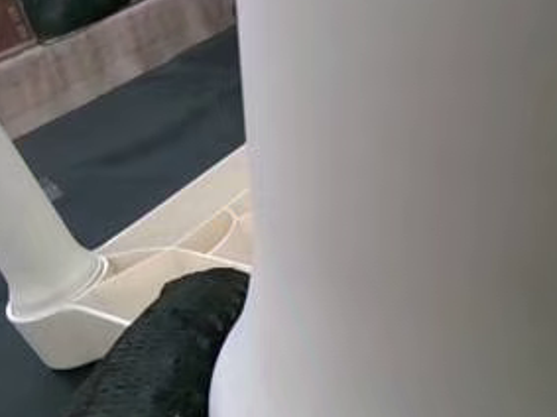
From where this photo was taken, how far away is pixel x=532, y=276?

59 mm

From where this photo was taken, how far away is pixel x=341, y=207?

63 mm

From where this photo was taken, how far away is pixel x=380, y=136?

60 mm

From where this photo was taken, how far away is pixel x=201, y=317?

78 mm

